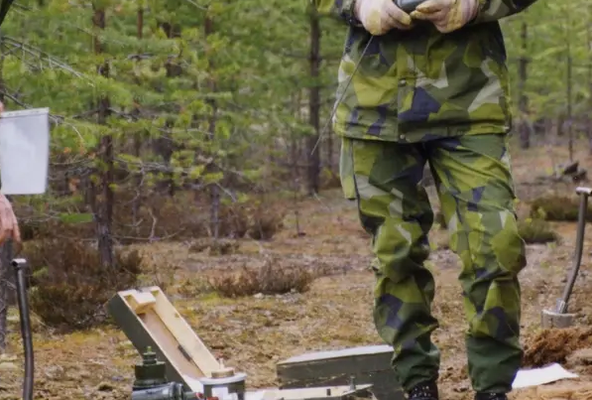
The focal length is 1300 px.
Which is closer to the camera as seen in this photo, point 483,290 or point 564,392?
point 483,290

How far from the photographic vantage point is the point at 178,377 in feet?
17.5

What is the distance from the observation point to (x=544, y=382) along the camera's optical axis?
246 inches

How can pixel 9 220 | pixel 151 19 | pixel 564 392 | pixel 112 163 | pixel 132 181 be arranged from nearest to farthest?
1. pixel 9 220
2. pixel 564 392
3. pixel 112 163
4. pixel 151 19
5. pixel 132 181

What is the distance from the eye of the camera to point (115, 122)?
31.3 ft

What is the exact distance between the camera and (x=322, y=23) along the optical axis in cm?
1980

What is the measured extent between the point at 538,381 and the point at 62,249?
606 centimetres

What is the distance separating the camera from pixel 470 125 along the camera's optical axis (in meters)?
4.69

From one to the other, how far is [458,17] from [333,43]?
16.5m

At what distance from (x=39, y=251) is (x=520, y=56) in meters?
18.9

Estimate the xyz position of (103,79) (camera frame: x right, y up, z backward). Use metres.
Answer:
(-1.19, 0.75, -8.24)

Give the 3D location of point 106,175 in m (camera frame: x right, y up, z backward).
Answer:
(-1.48, 0.20, -10.41)

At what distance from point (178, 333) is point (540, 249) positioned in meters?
8.36

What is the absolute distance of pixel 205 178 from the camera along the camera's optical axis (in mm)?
11646

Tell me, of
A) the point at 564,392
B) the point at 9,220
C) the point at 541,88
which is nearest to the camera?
the point at 9,220

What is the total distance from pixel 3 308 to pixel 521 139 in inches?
1008

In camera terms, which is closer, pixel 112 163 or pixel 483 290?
pixel 483 290

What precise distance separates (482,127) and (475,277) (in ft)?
1.78

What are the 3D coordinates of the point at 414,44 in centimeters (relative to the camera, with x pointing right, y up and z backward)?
(43, 57, -472)

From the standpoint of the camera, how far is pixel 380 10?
461 cm

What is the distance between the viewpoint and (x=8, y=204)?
14.9 ft

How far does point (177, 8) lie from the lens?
15236mm

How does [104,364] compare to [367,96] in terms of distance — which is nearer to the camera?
[367,96]
